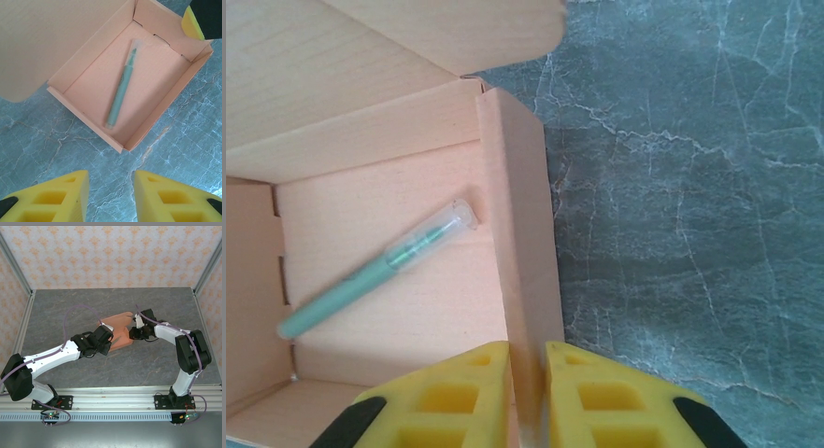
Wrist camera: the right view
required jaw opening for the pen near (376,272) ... 11mm
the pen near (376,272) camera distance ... 149mm
